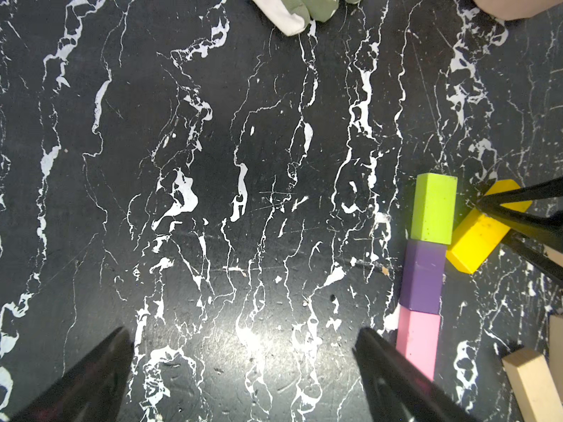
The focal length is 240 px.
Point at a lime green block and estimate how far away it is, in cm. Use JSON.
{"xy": [435, 186], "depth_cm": 22.1}
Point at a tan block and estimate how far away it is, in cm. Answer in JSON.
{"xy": [525, 364], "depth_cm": 22.2}
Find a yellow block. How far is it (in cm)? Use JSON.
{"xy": [480, 232], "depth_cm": 22.2}
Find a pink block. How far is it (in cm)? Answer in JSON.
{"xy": [419, 324], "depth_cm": 21.7}
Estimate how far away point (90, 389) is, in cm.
7.1
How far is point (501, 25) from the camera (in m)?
0.245
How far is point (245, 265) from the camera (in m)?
0.225
